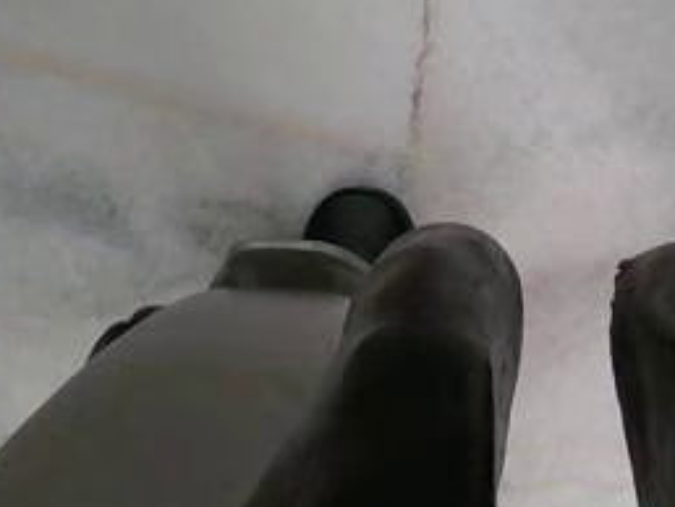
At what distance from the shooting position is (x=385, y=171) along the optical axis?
61.9 centimetres

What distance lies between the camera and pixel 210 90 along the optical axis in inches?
24.46

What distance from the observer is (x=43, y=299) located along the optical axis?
2.141 ft

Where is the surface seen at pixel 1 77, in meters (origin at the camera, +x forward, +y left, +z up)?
(0.634, 0.187, 0.101)

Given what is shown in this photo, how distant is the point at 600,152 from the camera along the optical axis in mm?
602

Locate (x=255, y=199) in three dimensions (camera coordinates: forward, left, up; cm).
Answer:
(63.0, 4.6, 3.2)

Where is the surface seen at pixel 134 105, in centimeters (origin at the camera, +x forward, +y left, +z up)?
(62.8, 11.3, 8.5)

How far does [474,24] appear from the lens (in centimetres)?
59.8

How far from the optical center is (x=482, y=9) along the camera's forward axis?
596 mm

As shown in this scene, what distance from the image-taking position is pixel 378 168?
619mm

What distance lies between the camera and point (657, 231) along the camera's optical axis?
0.604 m

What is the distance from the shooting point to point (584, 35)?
0.592 meters
